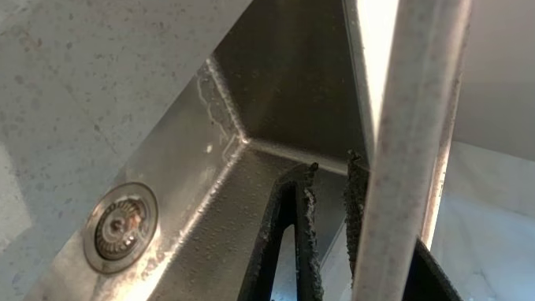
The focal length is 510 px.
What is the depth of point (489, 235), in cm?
75.0
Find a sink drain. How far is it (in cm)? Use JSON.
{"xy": [119, 230], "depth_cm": 61.9}
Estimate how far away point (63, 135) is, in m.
0.24
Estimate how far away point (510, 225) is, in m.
0.75
